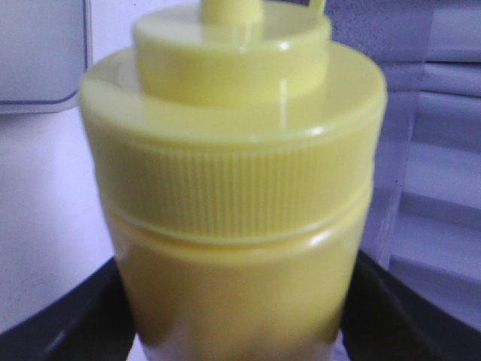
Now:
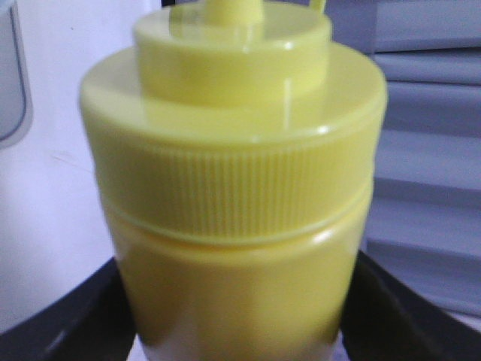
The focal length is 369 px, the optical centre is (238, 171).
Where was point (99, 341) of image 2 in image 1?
on the gripper
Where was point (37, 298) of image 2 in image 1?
[71, 267]
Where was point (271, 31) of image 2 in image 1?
moved
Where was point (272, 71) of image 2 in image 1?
moved
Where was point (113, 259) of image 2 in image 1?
on the gripper
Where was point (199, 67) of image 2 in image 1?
moved
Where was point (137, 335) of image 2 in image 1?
on the gripper
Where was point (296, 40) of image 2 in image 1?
moved
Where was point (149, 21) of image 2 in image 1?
moved
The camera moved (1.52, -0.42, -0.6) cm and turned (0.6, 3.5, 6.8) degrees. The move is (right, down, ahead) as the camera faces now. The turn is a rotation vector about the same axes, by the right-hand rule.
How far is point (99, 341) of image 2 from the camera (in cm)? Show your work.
Same point in image 1: it moves with the camera, so can't triangulate
Depth by eye ≈ 8.2 cm
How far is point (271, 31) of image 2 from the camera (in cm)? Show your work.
Same point in image 1: it moved, so can't triangulate
Depth by eye ≈ 6.5 cm
